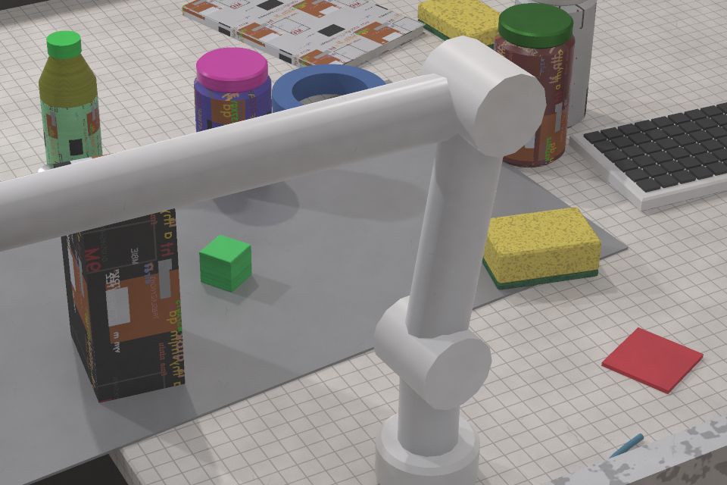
Looking through the camera, the sponge at (541,248) is about 1.39 m away.
Along the camera's viewing axis, the cube at (226,263) is 1.38 m out.
The box at (126,303) and the sponge at (541,248) are 0.36 m apart.
